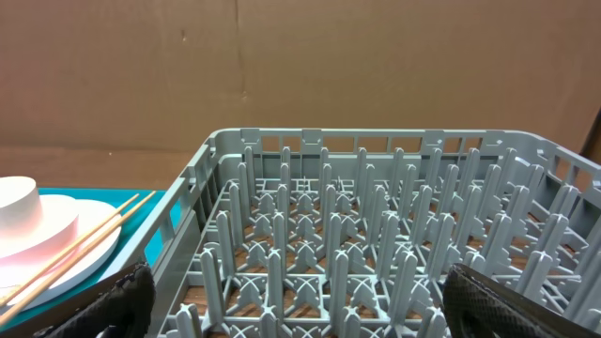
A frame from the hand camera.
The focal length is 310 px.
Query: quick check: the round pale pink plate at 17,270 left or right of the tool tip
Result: left
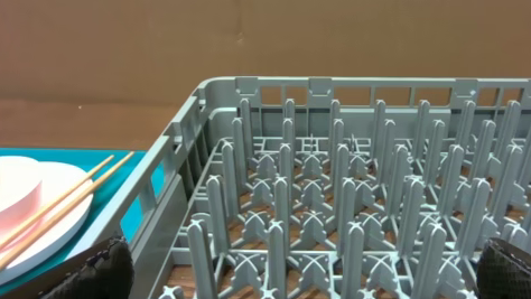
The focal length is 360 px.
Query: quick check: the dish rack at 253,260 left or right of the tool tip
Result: left
